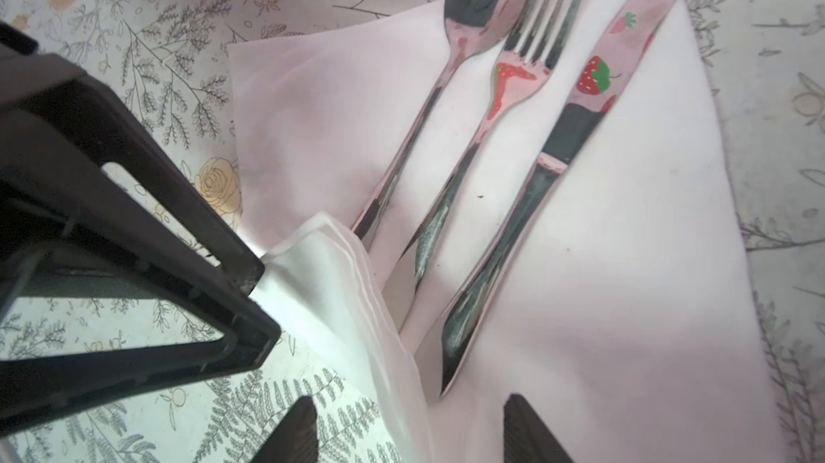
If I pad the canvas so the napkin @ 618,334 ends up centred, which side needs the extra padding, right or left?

right

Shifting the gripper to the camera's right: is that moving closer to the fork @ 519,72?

yes

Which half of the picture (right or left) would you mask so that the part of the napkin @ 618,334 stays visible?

left

